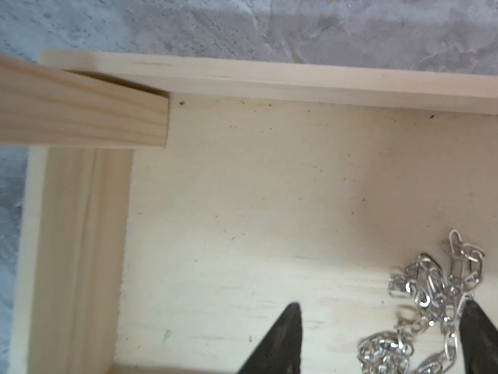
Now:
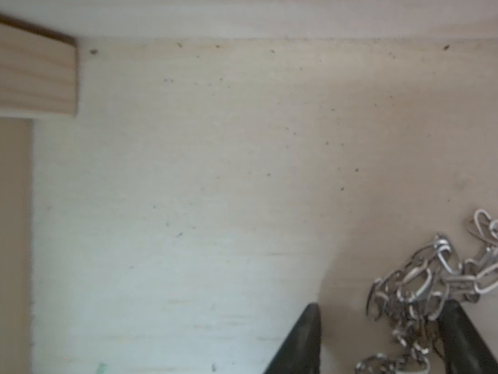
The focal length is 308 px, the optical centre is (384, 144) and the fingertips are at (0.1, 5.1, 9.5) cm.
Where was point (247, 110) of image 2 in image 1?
[289, 152]
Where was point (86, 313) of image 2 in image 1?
[160, 292]
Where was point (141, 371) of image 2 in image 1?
[196, 338]
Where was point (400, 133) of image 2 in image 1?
[396, 175]
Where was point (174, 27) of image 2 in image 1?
[242, 93]
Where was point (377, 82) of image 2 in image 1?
[381, 138]
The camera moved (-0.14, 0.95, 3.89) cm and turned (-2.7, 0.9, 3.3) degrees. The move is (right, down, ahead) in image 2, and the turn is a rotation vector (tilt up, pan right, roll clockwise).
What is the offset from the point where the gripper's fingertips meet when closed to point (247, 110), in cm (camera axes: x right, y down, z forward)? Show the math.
In image 1: (289, 152)
Lens distortion: small
With the camera's turn undone = (289, 152) rotated by (2.7, -0.9, -3.3) degrees = (284, 143)
Shift in x = 284 − 247 = 37 px
Pixels from centre = 284 − 384 = -100 px
Depth = (focal length × move right − pixels from centre × move ahead) ÷ shift = (308 × (-0.14) − (-100) × 3.89) ÷ 37 = (-43.12 − (-389)) ÷ 37 = 345.88 ÷ 37 = 9.3 cm
Right of the camera = (x − centre x) × depth ÷ focal length = (247 − 384) × 9.3 ÷ 308 = -4.1 cm
Down from the camera = (y − centre y) × depth ÷ focal length = (110 − 144) × 9.3 ÷ 308 = -1.0 cm
Offset = (right, down, depth) − fingertips = (-4.1, -1.0, 9.3) − (0.1, 5.1, 9.5) = (-4.2, -6.1, -0.2) cm
Would closing now pinch that exact spot? no
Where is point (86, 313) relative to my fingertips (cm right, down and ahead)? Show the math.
In image 1: (160, 292)
Lens distortion: small
With the camera's turn undone = (160, 292) rotated by (2.7, -0.9, -3.3) degrees = (166, 289)
Shift in x = 166 − 86 = 80 px
Pixels from centre = 166 − 384 = -218 px
Depth = (focal length × move right − pixels from centre × move ahead) ÷ shift = (308 × (-0.14) − (-218) × 3.89) ÷ 80 = (-43.12 − (-848.02)) ÷ 80 = 804.9 ÷ 80 = 10.1 cm
Right of the camera ≈ -9.8 cm
Down from the camera ≈ 5.2 cm
Offset = (right, down, depth) − fingertips = (-9.8, 5.2, 10.1) − (0.1, 5.1, 9.5) = (-9.9, 0.1, 0.6) cm
Would closing now pinch that exact spot? no
